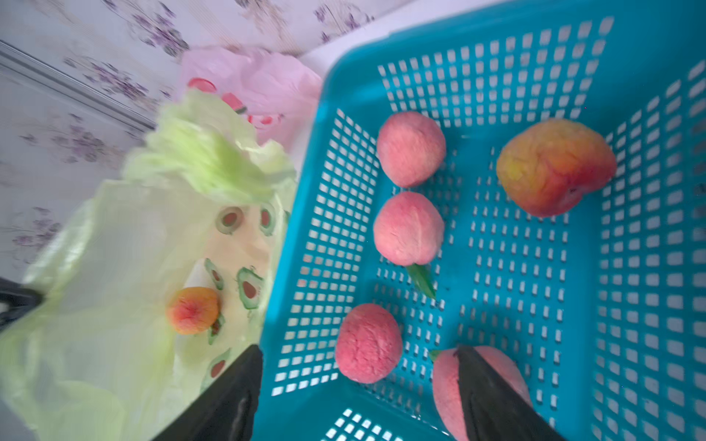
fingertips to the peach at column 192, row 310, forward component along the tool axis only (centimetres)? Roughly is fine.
roughly 20 centimetres
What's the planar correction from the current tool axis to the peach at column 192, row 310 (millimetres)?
240 millimetres to the left; 184 millimetres down
